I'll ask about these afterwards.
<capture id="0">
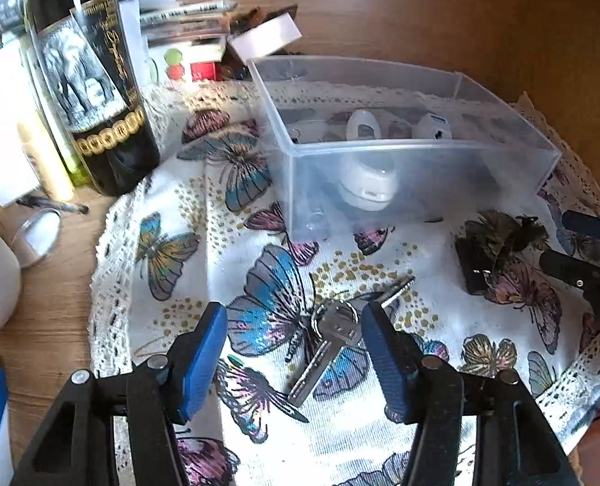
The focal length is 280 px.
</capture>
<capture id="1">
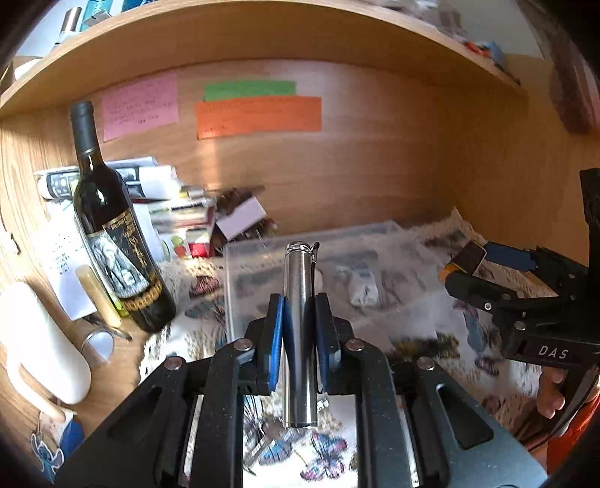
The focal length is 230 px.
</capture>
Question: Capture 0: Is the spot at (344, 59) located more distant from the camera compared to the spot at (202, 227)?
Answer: yes

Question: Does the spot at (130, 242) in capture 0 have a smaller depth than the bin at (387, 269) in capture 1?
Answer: yes

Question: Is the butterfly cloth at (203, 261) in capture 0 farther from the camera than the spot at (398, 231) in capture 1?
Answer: no

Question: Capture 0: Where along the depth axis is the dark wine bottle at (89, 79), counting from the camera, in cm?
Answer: 12.0 centimetres

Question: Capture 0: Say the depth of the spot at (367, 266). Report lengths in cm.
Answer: 16.5 centimetres

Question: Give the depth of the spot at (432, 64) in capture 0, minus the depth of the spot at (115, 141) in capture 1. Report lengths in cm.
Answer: 8.8 centimetres

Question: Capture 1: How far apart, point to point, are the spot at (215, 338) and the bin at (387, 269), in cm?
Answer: 27.6 centimetres

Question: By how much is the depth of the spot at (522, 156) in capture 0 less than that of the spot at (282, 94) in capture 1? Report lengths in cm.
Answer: 16.1 centimetres

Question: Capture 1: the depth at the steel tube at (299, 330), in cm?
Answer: 10.1 centimetres

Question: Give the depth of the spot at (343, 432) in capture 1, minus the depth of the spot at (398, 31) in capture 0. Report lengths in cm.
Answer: -14.6 centimetres

